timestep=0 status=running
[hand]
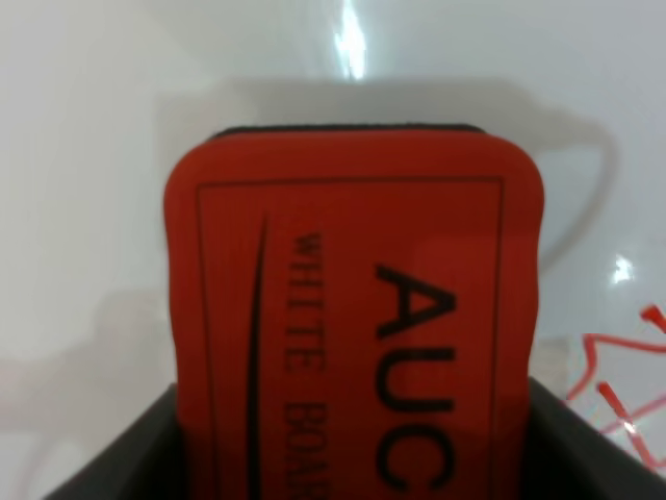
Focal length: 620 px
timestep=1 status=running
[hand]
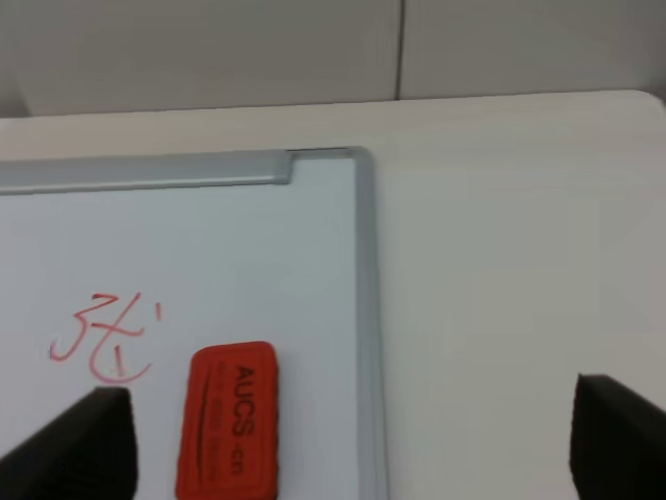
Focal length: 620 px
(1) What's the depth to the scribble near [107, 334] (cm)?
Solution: 46.8
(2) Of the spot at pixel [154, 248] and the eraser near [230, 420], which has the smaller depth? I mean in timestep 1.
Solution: eraser near [230, 420]
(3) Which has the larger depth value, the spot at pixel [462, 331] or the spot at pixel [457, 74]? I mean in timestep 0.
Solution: spot at pixel [457, 74]
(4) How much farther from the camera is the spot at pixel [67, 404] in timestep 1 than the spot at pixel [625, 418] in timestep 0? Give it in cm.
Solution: 22.6
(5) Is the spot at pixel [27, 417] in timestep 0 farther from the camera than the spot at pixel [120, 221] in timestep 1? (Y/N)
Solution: N
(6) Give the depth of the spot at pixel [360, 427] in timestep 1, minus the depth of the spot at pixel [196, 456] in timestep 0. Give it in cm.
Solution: 30.2
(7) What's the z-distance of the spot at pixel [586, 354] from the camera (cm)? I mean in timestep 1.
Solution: 42.6
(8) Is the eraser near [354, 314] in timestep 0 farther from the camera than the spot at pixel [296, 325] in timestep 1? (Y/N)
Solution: N
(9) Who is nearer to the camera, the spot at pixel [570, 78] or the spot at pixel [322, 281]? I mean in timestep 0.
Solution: spot at pixel [322, 281]
